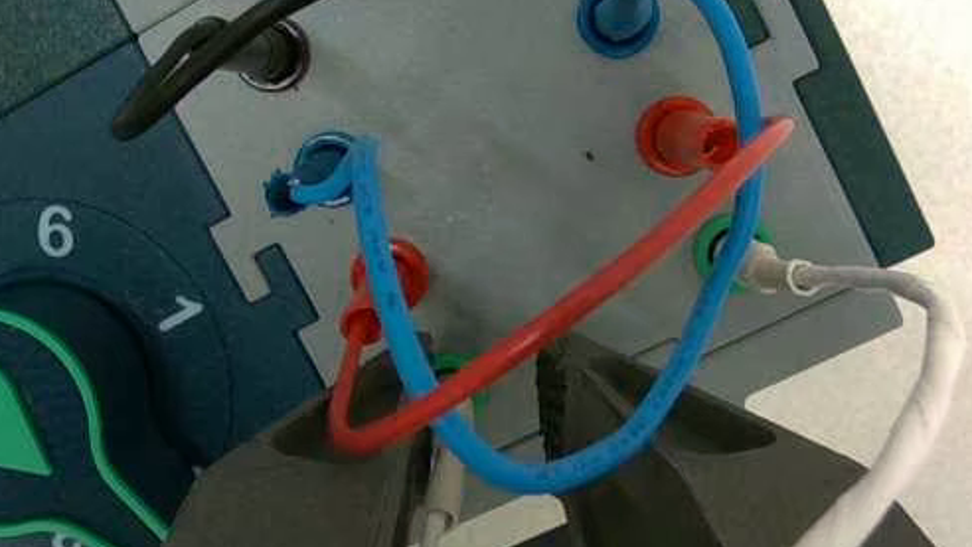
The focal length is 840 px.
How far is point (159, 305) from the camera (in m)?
0.16
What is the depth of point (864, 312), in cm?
14.9
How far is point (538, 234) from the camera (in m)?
0.15
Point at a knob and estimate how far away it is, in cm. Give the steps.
Pixel: (14, 417)
Edges: (8, 535), (73, 287)
Size in the image = √((73 − 8)² + (535 − 287)²) = 256 px
Actual size ≈ 4.5 cm
Distance = focal length × actual size ÷ size in the image = 840 × 4.5 ÷ 256 = 14.8 cm
